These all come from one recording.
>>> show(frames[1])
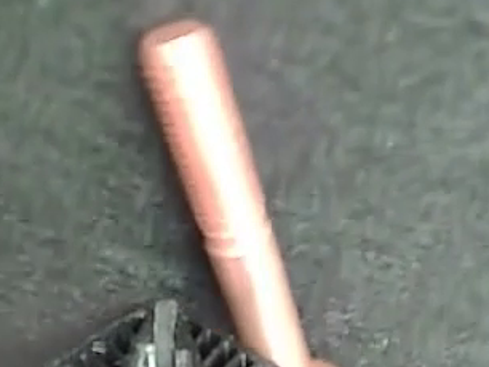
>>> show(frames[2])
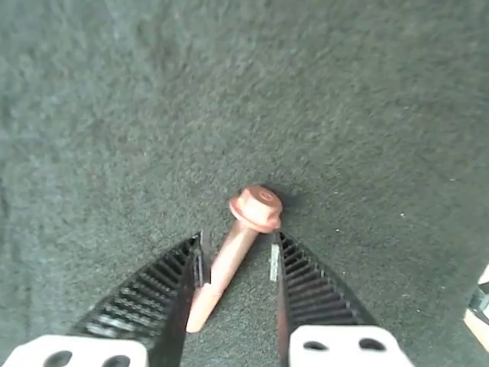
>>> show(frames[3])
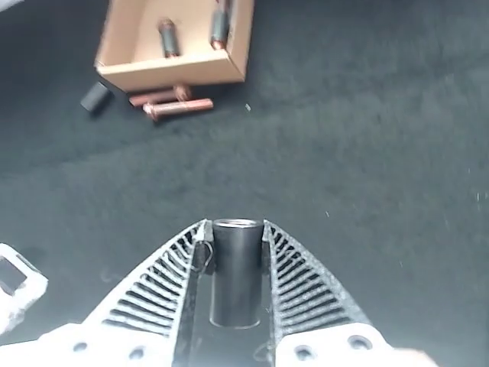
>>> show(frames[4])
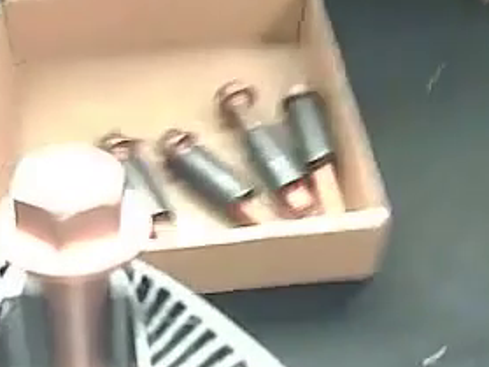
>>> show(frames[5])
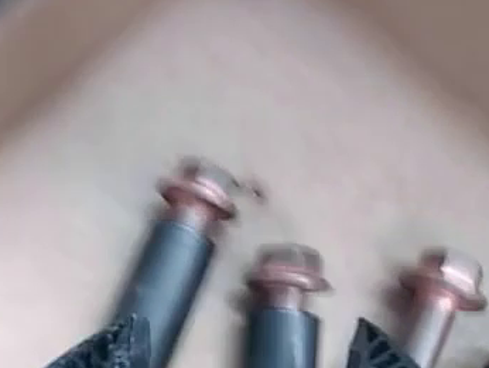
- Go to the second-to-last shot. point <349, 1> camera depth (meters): 0.539
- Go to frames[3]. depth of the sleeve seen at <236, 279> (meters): 0.125
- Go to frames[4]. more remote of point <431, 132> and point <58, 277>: point <431, 132>
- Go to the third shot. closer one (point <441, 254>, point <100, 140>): point <441, 254>
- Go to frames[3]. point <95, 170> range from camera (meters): 0.401
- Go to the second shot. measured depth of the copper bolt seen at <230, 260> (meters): 0.142
